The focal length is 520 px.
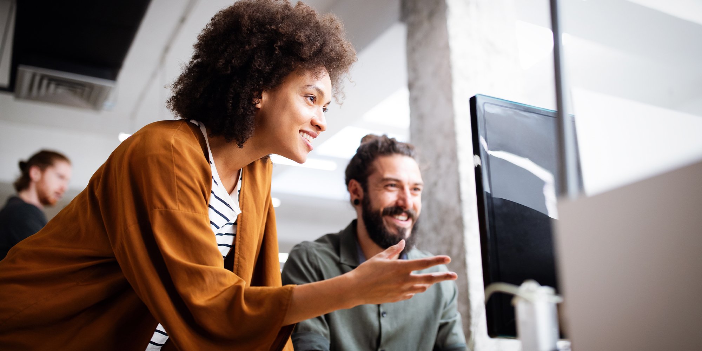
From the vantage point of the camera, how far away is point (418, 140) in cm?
277

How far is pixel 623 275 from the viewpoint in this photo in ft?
1.96

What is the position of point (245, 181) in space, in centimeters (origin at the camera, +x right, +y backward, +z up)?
(-28, -138, -2)

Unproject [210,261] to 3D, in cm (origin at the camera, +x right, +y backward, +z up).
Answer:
(-26, -99, -16)

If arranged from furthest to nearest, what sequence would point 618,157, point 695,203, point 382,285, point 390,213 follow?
point 390,213 → point 382,285 → point 618,157 → point 695,203

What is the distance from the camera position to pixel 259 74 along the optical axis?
1336 millimetres

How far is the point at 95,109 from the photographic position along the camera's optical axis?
3.90 m

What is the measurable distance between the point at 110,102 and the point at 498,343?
324 cm

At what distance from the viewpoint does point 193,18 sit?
354 cm

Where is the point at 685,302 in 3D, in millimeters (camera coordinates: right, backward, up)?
(356, -558, -135)

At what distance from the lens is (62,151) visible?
18.4ft

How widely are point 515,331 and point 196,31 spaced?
3443 millimetres

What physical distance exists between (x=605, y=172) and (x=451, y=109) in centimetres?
187

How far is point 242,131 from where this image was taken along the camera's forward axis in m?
1.28

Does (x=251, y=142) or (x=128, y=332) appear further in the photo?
(x=251, y=142)

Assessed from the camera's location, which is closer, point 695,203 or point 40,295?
point 695,203

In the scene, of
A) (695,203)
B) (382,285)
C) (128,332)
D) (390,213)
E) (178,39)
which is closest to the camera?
(695,203)

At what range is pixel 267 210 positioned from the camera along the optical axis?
1472 mm

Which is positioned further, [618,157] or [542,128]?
[542,128]

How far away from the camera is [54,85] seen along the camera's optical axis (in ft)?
11.5

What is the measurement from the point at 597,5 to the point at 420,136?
1874mm

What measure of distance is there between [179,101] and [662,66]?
1.09m

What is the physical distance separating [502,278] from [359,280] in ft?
0.79
